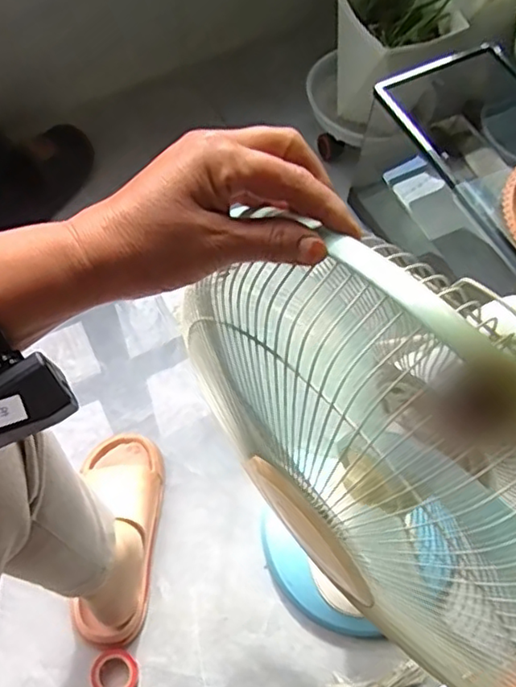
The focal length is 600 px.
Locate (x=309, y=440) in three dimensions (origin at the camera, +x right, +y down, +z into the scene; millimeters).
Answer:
(39, 75, 459)

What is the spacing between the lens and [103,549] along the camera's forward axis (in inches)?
23.22

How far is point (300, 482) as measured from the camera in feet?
1.494

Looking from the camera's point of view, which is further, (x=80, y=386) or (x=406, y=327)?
(x=80, y=386)

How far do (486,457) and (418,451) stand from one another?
0.045 metres

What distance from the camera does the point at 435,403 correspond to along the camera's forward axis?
0.432m

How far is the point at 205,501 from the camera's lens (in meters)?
0.807

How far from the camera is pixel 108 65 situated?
111.6 centimetres

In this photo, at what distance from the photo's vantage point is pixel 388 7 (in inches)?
39.08

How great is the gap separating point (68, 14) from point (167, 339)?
1.757 ft

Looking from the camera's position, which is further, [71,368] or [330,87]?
[330,87]

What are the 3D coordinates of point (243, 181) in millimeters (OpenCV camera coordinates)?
(-7, -77, 298)

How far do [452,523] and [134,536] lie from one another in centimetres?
41.2

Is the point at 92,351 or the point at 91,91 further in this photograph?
the point at 91,91

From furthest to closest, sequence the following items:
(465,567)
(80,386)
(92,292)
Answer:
(80,386) → (465,567) → (92,292)

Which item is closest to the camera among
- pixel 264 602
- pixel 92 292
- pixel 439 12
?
pixel 92 292

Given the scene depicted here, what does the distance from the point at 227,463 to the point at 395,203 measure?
54.6 cm

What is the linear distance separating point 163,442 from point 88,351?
18.1 cm

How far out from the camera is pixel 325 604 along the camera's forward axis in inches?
29.43

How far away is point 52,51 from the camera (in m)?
1.028

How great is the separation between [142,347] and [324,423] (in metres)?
0.519

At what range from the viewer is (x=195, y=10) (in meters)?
1.133

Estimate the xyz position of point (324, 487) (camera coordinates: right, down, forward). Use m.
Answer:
(0.049, 0.109, 0.451)
